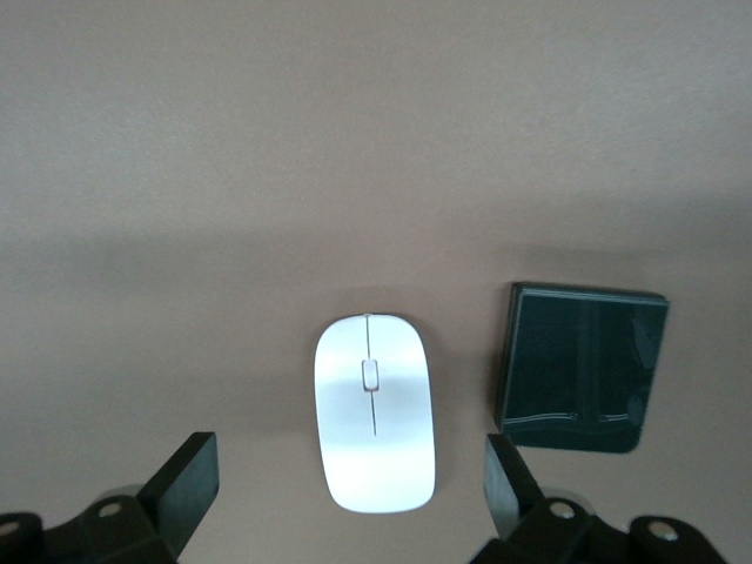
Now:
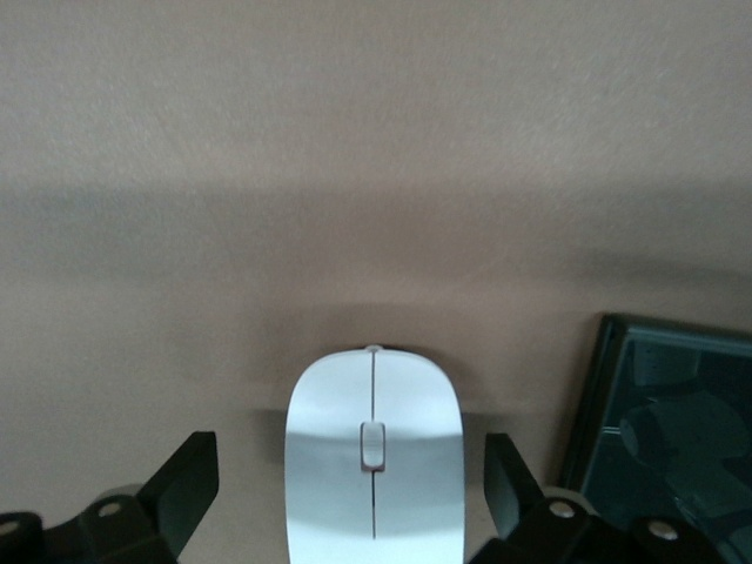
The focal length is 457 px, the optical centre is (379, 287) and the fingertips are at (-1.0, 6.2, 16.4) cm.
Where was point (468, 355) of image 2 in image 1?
[428, 315]
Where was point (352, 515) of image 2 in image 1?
[360, 421]
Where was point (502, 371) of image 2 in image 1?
[451, 325]
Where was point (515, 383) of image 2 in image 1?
[460, 333]
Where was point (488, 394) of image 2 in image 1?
[443, 341]
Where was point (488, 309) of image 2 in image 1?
[439, 285]
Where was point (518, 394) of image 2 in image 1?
[463, 340]
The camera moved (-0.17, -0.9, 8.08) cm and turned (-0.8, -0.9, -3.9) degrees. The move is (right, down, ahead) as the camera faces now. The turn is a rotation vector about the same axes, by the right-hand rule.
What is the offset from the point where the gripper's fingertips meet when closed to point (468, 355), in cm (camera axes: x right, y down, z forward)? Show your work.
In image 1: (428, 315)
Lens distortion: small
Without the rotation = (428, 315) rotated by (0.8, 0.9, 3.9) degrees = (433, 312)
Shift in y = 312 - 355 = -43 px
Pixels from centre = 312 - 287 = 25 px
Depth = (focal length * move down - pixels from centre * move ahead) / shift = (457 * (-0.9) - 25 * 8.08) / (-43) = (-411.3 - 202) / (-43) = -613.3 / (-43) = 14.3 cm
Right of the camera = (x - centre x) * depth / focal length = (468 - 379) * 14.3 / 457 = 2.8 cm
Down from the camera = (y - centre y) * depth / focal length = (355 - 287) * 14.3 / 457 = 2.1 cm
From the fingertips = (right, down, depth) - fingertips = (2.8, 2.1, 14.3) - (-1.0, 6.2, 16.4) = (3.8, -4.1, -2.1) cm
Between the fingers? no
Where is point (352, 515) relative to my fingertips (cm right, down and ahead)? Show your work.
In image 1: (360, 421)
Lens distortion: small
Without the rotation = (360, 421) rotated by (0.8, 0.9, 3.9) degrees = (358, 413)
Shift in y = 413 - 515 = -102 px
Pixels from centre = 413 - 287 = 126 px
Depth = (focal length * move down - pixels from centre * move ahead) / shift = (457 * (-0.9) - 126 * 8.08) / (-102) = (-411.3 - 1018.08) / (-102) = -1429.38 / (-102) = 14.0 cm
Right of the camera = (x - centre x) * depth / focal length = (352 - 379) * 14.0 / 457 = -0.8 cm
Down from the camera = (y - centre y) * depth / focal length = (515 - 287) * 14.0 / 457 = 7.0 cm
From the fingertips = (right, down, depth) - fingertips = (-0.8, 7.0, 14.0) - (-1.0, 6.2, 16.4) = (0.2, 0.8, -2.4) cm
Between the fingers? yes
